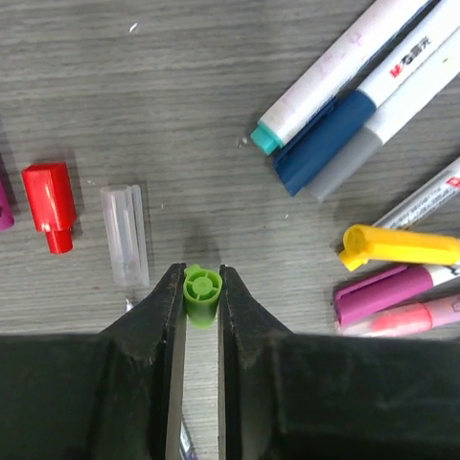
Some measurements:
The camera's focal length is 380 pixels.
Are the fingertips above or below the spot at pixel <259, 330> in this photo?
Above
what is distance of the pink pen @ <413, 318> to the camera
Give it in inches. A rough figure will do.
About 6 inches
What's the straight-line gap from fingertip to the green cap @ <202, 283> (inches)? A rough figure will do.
About 1 inch
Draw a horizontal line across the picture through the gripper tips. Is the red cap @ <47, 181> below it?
No
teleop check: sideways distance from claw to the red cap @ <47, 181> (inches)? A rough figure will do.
Left: 2 inches
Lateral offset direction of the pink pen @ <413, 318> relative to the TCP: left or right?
Right
